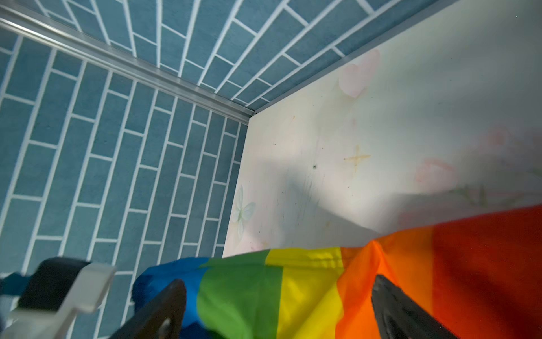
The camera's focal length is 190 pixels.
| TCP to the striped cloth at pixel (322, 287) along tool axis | 3.2 centimetres |
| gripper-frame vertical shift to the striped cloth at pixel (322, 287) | Down 5.0 centimetres |
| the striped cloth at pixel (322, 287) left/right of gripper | Right |
